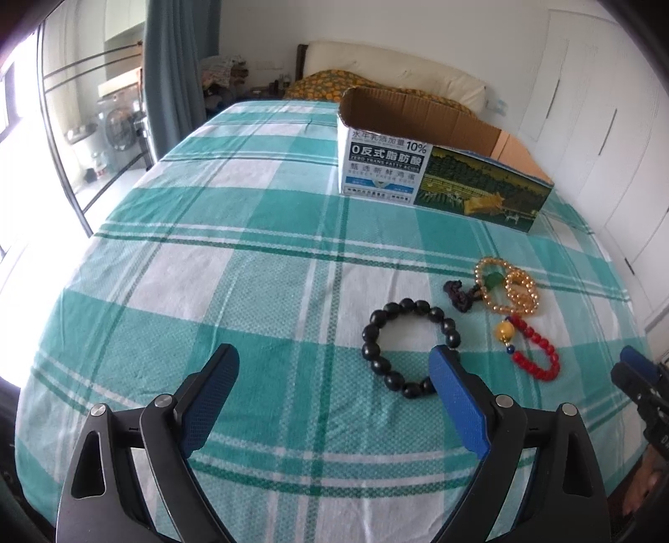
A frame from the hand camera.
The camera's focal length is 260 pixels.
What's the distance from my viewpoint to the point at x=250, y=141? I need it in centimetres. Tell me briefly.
That's 36.0 centimeters.
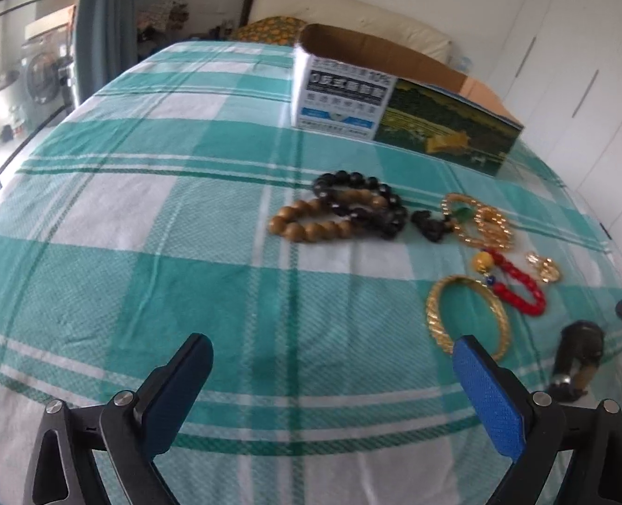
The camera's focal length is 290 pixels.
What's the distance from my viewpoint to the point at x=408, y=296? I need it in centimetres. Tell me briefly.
That's 16.4 centimeters.
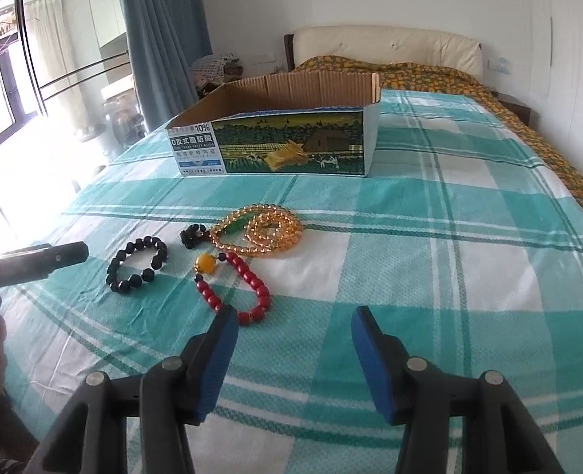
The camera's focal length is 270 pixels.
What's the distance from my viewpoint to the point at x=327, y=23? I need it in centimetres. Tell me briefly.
That's 181.6 centimeters.
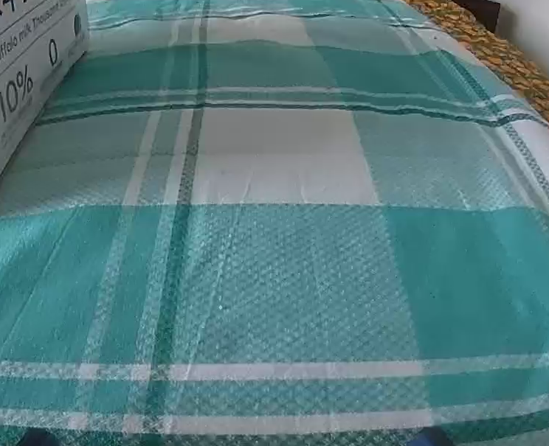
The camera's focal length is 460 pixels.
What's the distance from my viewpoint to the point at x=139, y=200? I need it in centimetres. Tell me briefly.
That's 17.4 centimeters.
